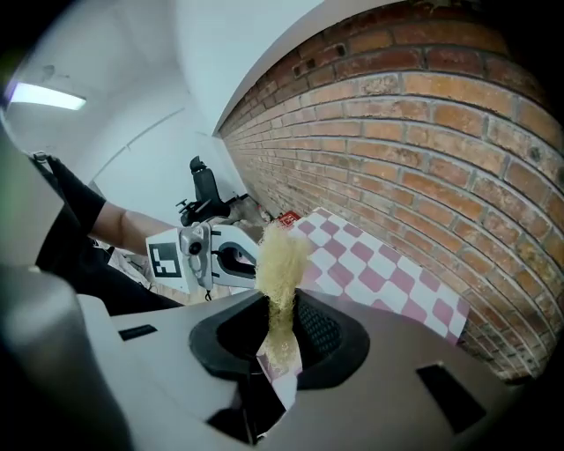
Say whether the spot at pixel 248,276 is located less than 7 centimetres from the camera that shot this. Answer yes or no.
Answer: No
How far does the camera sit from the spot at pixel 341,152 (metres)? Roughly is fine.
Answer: 0.42 metres
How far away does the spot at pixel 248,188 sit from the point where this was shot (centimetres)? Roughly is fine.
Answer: 255 centimetres
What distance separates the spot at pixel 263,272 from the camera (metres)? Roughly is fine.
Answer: 0.10 metres
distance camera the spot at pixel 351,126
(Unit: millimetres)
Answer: 321 millimetres
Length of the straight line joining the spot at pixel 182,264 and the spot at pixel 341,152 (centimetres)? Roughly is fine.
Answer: 54 centimetres
